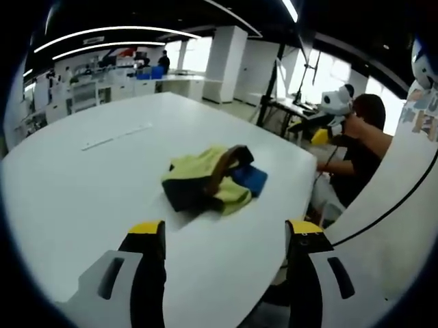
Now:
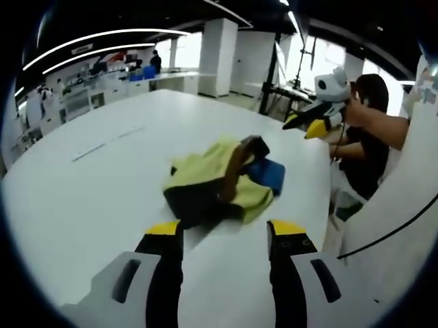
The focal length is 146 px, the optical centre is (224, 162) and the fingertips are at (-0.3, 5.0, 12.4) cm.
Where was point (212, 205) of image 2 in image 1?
[199, 196]
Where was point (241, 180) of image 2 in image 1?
[224, 180]
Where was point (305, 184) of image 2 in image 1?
[284, 191]
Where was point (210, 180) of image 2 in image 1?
[200, 177]
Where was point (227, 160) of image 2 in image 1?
[215, 162]
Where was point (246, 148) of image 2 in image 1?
[231, 155]
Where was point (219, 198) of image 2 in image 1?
[205, 191]
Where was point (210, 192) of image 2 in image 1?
[199, 186]
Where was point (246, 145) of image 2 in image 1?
[232, 152]
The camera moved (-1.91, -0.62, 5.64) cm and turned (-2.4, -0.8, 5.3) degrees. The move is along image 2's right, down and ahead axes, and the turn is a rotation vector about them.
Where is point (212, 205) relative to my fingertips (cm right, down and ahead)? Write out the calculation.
In image 1: (199, 196)
Lens distortion: small
With the camera's turn undone = (199, 196) rotated by (2.4, 0.8, -5.3) degrees = (204, 192)
Shift in y = 192 - 205 = -13 px
Pixels from centre = 192 - 162 = 30 px
Depth = (focal length · move down - pixels from centre · move ahead) / shift = (146 · (-0.62) - 30 · 5.64) / (-13) = (-90.52 - 169.2) / (-13) = -259.72 / (-13) = 20.0 cm
Right of the camera ≈ -1.8 cm
Down from the camera ≈ 6.2 cm
Offset = (right, down, depth) - fingertips = (-1.8, 6.2, 20.0) - (-0.3, 5.0, 12.4) = (-1.5, 1.2, 7.6) cm
Would the fingertips close on that exact spot? no
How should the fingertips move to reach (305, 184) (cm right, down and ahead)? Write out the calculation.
In image 1: (284, 191)
Lens distortion: too large to triangulate
Depth ≈ 29.3 cm
Right of the camera ≈ 18.4 cm
Down from the camera ≈ 5.2 cm
Offset = (right, down, depth) - fingertips = (18.4, 5.2, 29.3) - (-0.3, 5.0, 12.4) = (18.7, 0.2, 16.9) cm
Would the fingertips close on that exact spot? no
